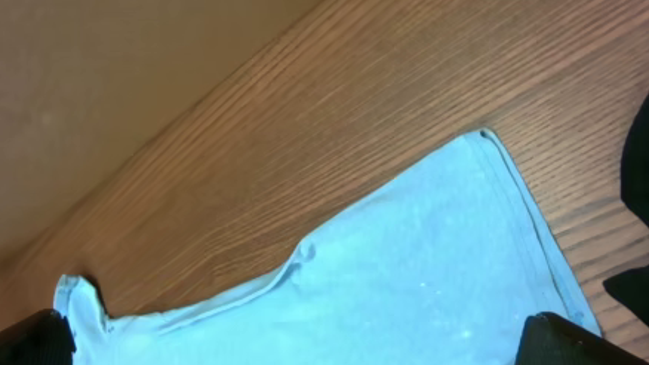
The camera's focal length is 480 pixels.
(1) From this vantage point, how far off is the spot at (497, 134)? No need to be exact. Tell me briefly.
Solution: Roughly 348 millimetres.
(2) Kindly provide the distance between the spot at (517, 202) and the spot at (473, 257). No need to be exact. Tell me briefly.
Solution: Roughly 49 millimetres in a straight line.
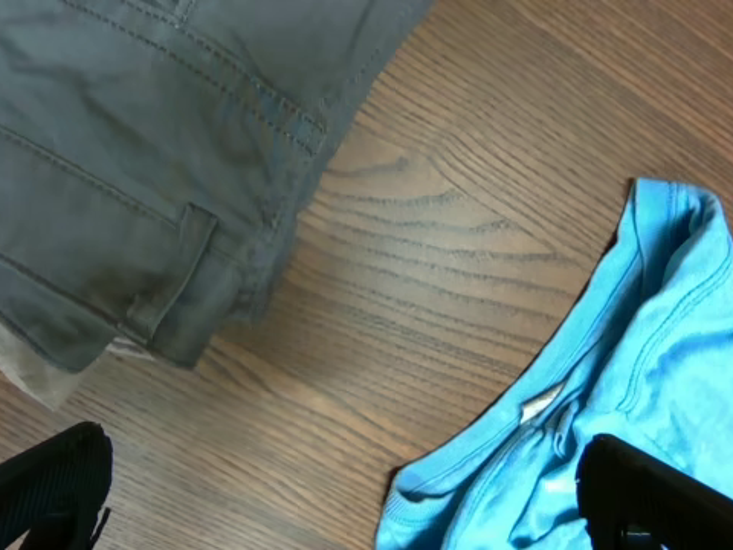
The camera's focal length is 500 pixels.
(3) From this vantage point, how far off is the spot at (217, 242)? No need to be exact. Tell me briefly.
Solution: Roughly 156 millimetres.
(4) Kindly provide the distance between the spot at (148, 393) and the spot at (487, 382). No need to be exact. Tell me briefly.
Solution: Roughly 173 millimetres in a straight line.
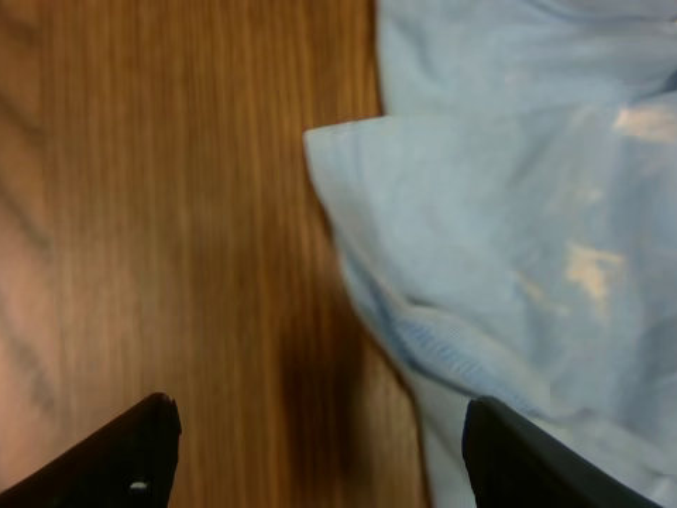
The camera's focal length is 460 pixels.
(5) From this vantage point, how far off is the spot at (499, 88)? No need to be exact. Tell me briefly.
Solution: Roughly 157 millimetres.
(6) Kindly provide the distance between the spot at (563, 264) and the spot at (521, 64). No need to be exact. Tell me briefly.
Solution: Roughly 71 millimetres in a straight line.
